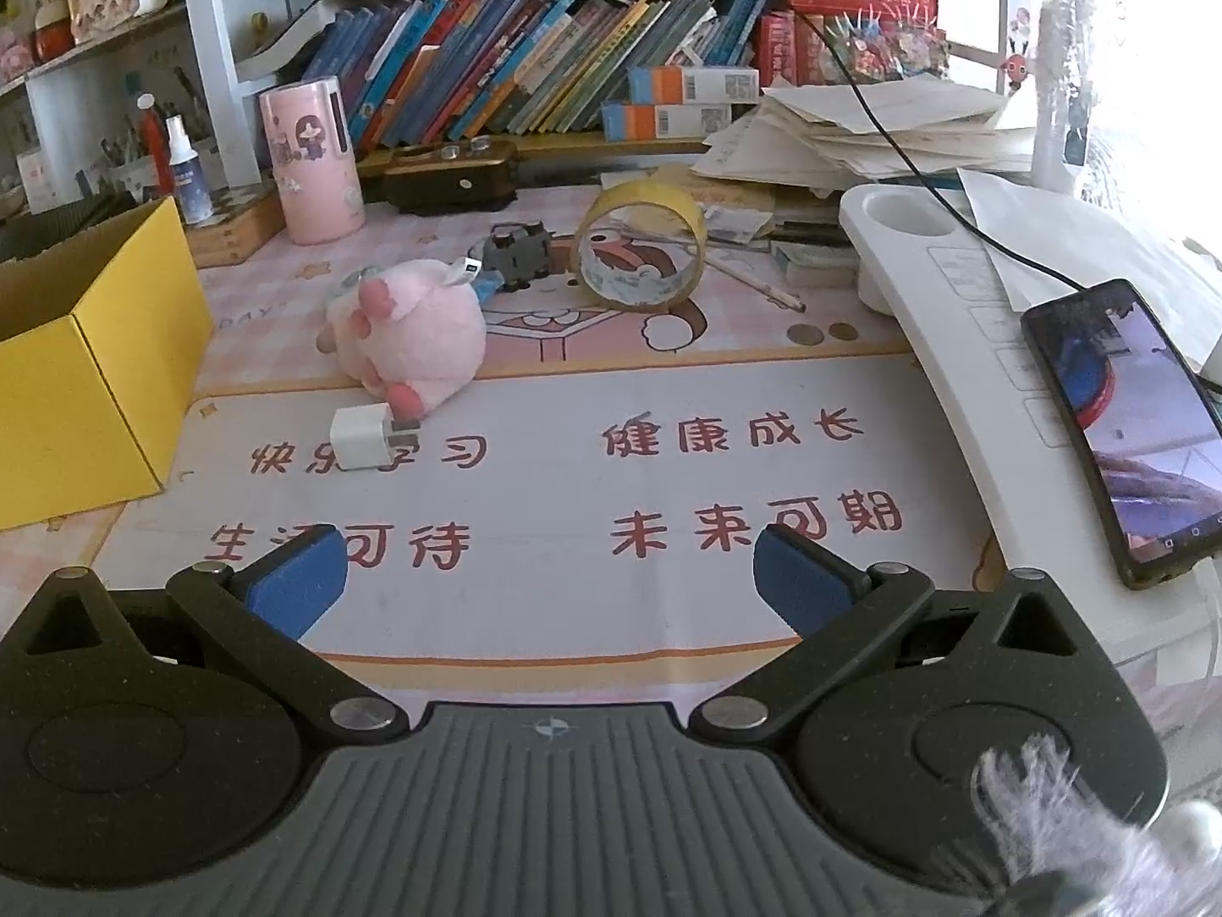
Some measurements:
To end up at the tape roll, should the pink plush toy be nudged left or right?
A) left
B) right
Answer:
B)
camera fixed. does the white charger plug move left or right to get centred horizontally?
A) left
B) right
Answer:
B)
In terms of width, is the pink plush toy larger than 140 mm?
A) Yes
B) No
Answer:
B)
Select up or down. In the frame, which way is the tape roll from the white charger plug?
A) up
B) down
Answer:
A)
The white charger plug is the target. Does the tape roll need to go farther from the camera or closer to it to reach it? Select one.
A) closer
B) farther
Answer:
A)
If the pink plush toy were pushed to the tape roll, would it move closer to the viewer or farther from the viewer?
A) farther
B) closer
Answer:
A)
